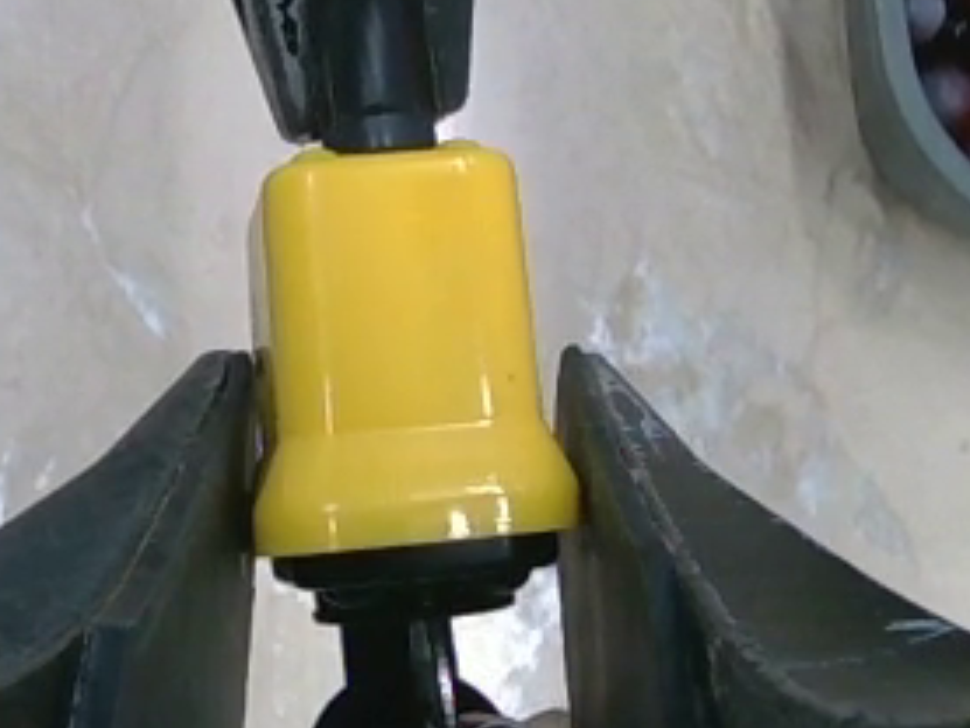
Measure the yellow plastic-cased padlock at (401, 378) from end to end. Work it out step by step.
Physical size ≈ 3.3 cm
Edges: (379, 151), (418, 545)
Size in pixels = sqrt((418 - 379)^2 + (545 - 151)^2) = 396 px
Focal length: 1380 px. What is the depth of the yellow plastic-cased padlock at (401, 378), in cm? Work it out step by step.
Depth = focal length * physical size / size in pixels = 1380 * 3.3 / 396 = 11.5 cm
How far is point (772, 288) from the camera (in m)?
0.421
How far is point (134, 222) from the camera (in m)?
0.406
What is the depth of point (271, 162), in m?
0.415
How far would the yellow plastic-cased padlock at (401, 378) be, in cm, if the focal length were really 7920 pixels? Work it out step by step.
Depth = focal length * physical size / size in pixels = 7920 * 3.3 / 396 = 66.0 cm
